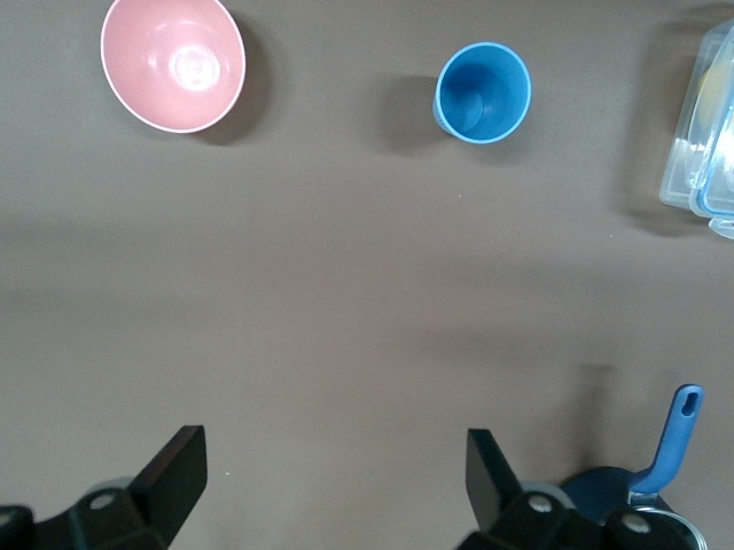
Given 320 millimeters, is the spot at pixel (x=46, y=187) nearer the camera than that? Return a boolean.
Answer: False
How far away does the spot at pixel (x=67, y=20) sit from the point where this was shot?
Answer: 404 millimeters.
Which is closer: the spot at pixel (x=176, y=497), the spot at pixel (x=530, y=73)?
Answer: It's the spot at pixel (x=176, y=497).
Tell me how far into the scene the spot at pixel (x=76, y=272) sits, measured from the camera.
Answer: The spot at pixel (x=76, y=272) sits about 458 millimeters away.
